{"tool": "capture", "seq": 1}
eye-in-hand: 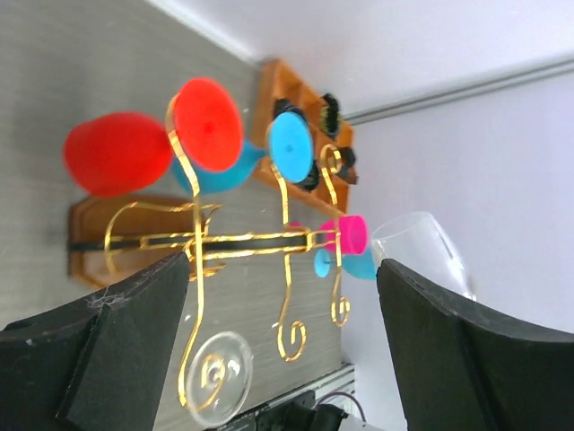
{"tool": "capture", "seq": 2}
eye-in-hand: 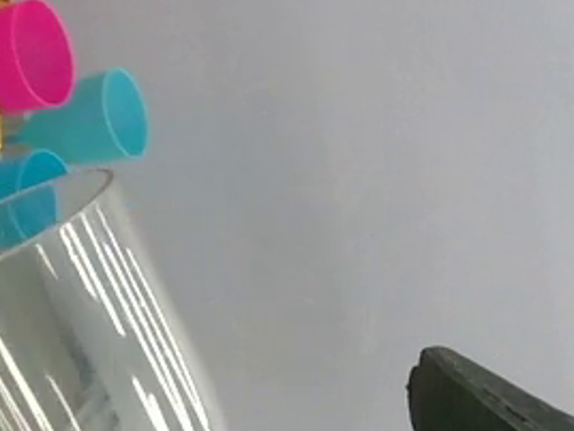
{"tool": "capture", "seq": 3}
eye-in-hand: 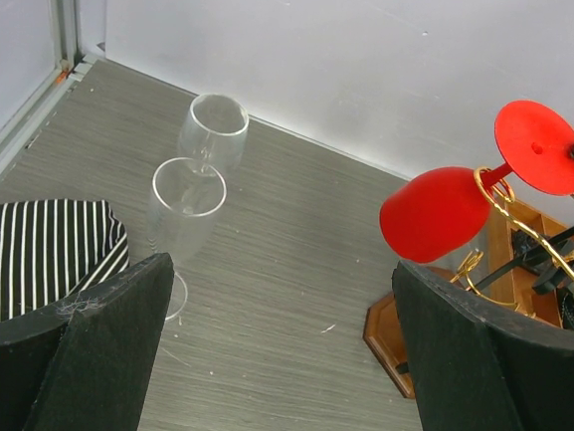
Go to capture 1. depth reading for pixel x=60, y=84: 452 millimetres
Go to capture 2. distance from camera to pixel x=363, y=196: 864 millimetres
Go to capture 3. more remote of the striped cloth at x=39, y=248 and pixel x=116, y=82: pixel x=116, y=82
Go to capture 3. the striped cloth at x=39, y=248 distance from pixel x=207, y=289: 183 millimetres
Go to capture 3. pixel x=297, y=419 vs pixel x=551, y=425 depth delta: 357 millimetres
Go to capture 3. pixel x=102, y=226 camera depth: 430 millimetres
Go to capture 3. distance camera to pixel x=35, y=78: 573 millimetres
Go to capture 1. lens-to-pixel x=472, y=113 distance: 860 millimetres
